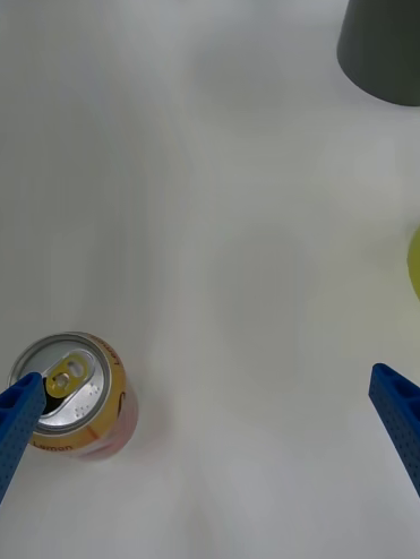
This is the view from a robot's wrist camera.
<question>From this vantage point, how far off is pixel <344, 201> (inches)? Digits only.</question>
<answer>18.2</answer>
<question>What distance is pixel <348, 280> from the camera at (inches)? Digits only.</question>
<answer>16.6</answer>
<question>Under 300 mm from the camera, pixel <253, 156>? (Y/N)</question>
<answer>N</answer>
